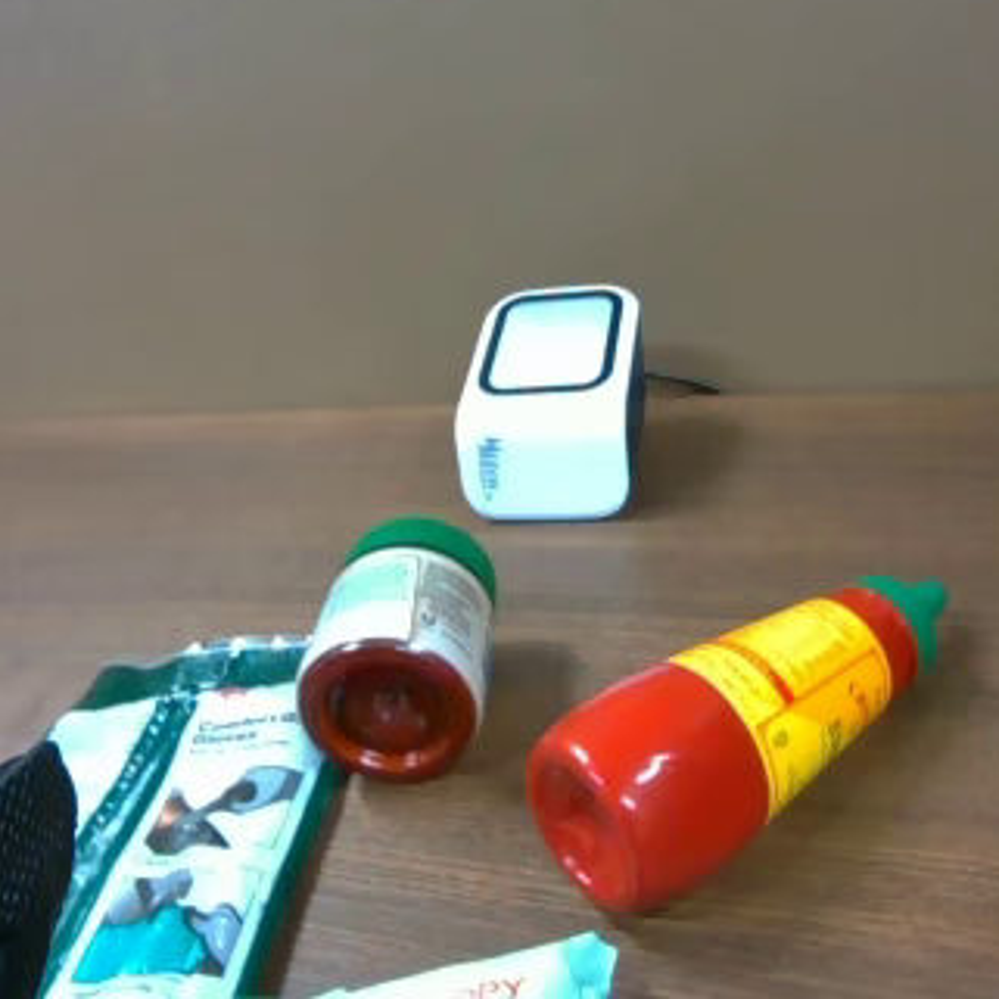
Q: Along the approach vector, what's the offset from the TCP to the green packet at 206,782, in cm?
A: Approx. 20.1 centimeters
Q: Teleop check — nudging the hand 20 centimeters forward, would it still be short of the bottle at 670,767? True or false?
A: False
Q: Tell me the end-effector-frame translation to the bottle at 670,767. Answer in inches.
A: Right by 1.2 inches, then down by 5.0 inches, then forward by 5.6 inches
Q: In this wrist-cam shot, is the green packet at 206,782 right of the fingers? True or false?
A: False
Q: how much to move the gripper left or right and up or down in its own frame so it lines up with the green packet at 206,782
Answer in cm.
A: Left by 12.7 centimeters, then down by 18.9 centimeters
